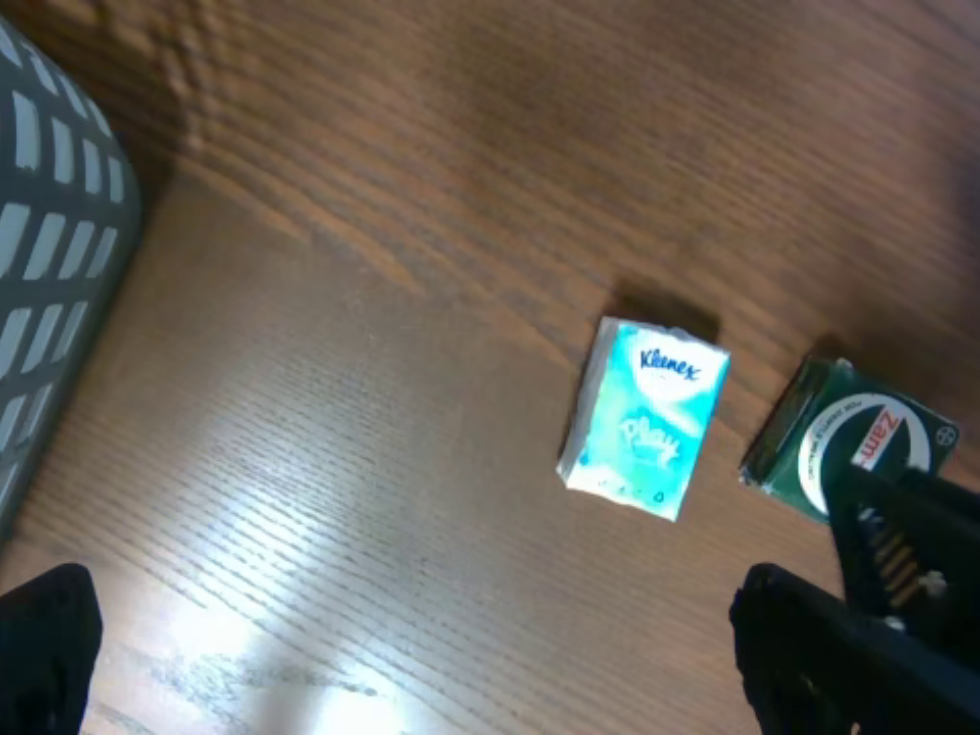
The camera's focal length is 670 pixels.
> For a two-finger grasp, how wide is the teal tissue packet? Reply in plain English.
To grasp the teal tissue packet, the gripper must open about 5.3 cm.
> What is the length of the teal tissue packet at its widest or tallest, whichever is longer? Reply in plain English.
In real life, the teal tissue packet is about 7.5 cm long.
